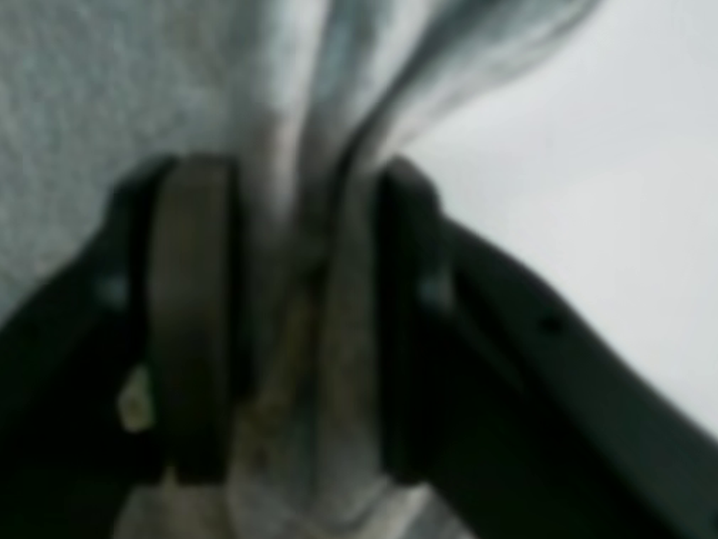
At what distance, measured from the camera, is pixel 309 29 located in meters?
0.101

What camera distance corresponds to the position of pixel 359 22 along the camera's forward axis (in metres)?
0.098

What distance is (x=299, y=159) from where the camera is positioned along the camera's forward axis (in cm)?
10.4

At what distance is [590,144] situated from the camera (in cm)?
9.5

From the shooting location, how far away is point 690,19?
9.0cm

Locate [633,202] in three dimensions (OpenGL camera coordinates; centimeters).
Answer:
(3.3, 0.8, -9.9)

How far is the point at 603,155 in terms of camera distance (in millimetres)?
96

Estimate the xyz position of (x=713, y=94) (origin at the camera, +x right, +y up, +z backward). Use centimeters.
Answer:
(4.1, 2.1, -9.4)

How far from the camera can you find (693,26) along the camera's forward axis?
0.296 ft

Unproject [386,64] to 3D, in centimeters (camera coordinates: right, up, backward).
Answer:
(0.3, 2.6, -9.8)

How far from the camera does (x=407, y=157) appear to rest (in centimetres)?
10.0

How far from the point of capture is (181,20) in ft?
0.358
